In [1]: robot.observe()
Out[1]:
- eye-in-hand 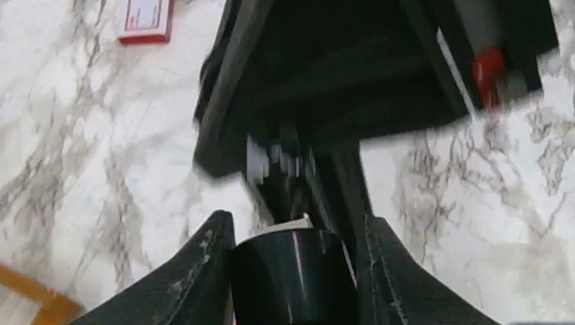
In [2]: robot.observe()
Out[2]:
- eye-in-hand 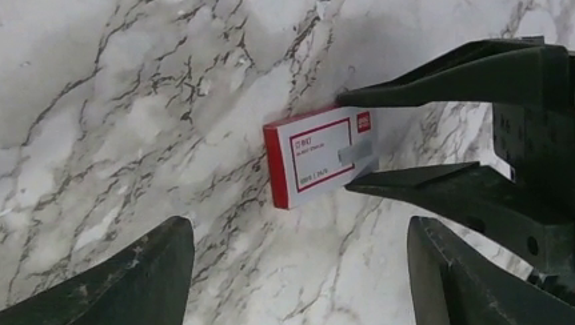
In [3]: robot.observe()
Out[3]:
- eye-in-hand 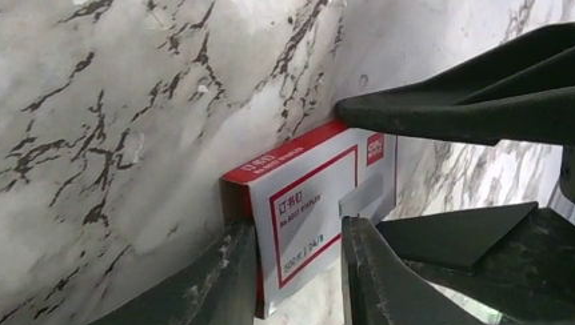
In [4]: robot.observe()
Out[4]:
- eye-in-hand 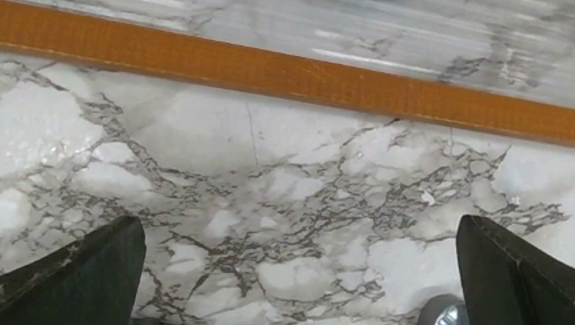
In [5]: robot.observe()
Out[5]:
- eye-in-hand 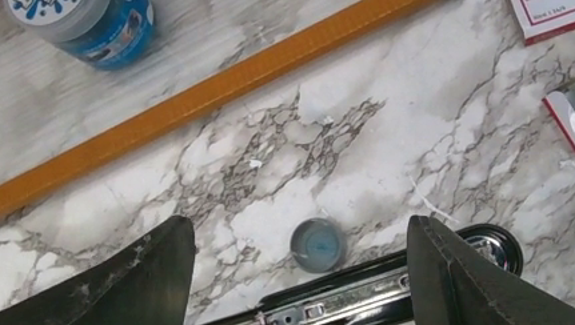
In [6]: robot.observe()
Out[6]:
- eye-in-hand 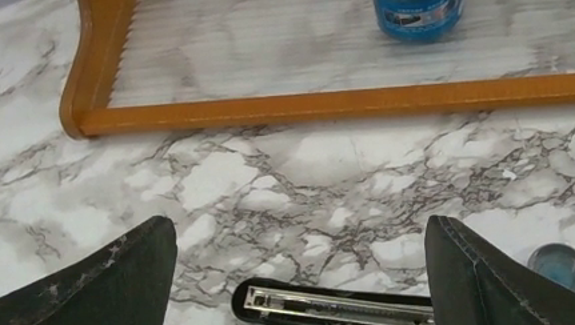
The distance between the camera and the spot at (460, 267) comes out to 11.1 cm.
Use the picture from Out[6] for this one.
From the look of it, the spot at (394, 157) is 38.8 cm from the camera.
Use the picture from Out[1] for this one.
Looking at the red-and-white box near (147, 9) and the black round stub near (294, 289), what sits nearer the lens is the black round stub.
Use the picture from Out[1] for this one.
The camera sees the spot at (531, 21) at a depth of 11.5 cm.
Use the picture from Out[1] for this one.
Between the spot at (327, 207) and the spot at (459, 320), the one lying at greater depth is the spot at (327, 207).
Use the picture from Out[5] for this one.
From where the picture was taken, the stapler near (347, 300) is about 32.0 cm away.
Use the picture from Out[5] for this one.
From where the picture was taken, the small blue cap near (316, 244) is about 34.1 cm away.
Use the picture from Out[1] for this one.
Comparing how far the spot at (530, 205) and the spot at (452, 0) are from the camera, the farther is the spot at (530, 205).
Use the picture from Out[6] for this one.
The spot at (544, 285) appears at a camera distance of 9.5 cm.
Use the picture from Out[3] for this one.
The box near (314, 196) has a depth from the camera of 16.2 cm.
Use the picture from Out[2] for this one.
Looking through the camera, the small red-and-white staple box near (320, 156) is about 27.9 cm away.
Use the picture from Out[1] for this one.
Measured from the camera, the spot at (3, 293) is 38.1 cm away.
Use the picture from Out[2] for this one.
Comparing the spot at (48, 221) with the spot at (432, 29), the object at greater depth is the spot at (432, 29).
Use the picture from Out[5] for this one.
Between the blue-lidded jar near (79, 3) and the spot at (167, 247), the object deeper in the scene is the blue-lidded jar near (79, 3).
